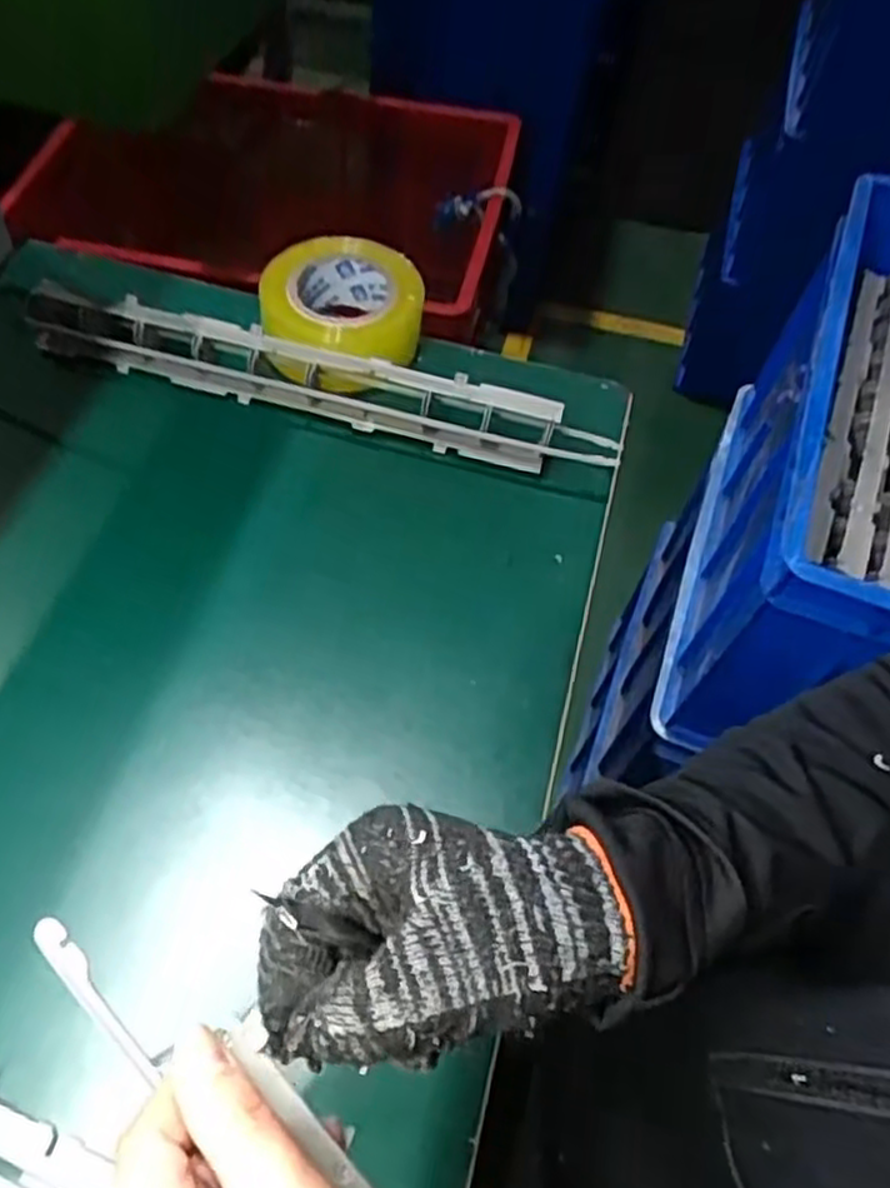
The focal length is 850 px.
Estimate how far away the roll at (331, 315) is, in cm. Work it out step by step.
Opposite edges: (260, 312), (423, 312)
Actual size ≈ 13.4 cm
Apparent size = 423 - 260 = 163 px
Depth = focal length · actual size / apparent size = 850 · 13.4 / 163 = 69.9 cm
